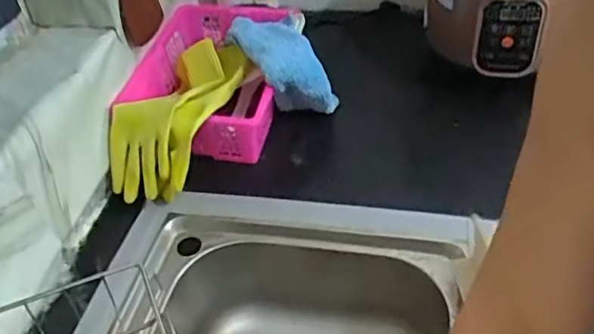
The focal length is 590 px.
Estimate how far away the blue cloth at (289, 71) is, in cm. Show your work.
Edge pixels: (249, 19), (324, 113)
True size ≈ 17.0 cm
Size in pixels = sqrt((324 - 249)^2 + (113 - 19)^2) = 120 px
Distance from the camera = focal length * true size / size in pixels = 590 * 17.0 / 120 = 83.6 cm
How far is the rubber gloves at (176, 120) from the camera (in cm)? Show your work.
Edge pixels: (212, 40), (123, 197)
True size ≈ 23.9 cm
Size in pixels = sqrt((212 - 123)^2 + (197 - 40)^2) = 180 px
Distance from the camera = focal length * true size / size in pixels = 590 * 23.9 / 180 = 78.3 cm
